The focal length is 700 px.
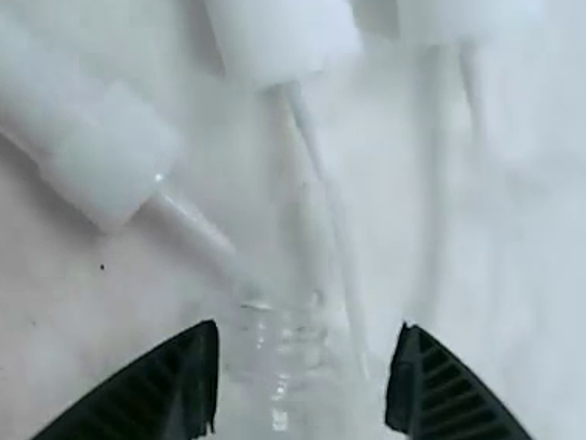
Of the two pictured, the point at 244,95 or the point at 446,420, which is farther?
the point at 244,95

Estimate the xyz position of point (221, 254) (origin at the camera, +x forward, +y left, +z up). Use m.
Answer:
(0.146, 0.015, -0.007)

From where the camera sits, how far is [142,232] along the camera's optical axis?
14.4cm

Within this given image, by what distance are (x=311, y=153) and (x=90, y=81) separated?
0.045 meters

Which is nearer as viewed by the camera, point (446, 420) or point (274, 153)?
point (446, 420)

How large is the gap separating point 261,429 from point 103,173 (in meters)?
0.068

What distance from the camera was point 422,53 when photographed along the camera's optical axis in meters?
0.139

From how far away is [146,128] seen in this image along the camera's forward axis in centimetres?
12.6

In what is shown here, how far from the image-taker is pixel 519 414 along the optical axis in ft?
0.511

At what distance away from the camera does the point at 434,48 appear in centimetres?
13.9

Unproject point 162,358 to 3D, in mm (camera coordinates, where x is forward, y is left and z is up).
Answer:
(122, 23, -24)

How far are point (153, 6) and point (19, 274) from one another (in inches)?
2.40

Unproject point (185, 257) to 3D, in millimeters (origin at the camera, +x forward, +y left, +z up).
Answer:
(146, 22, -8)

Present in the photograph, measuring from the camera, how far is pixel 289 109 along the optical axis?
140mm

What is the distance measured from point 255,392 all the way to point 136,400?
0.148ft

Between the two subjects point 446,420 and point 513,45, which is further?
point 513,45

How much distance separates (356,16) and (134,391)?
0.080 m

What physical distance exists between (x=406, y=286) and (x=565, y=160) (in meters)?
0.039

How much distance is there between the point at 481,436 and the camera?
0.342 feet

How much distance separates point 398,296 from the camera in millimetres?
149

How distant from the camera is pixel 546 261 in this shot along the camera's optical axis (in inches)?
5.86
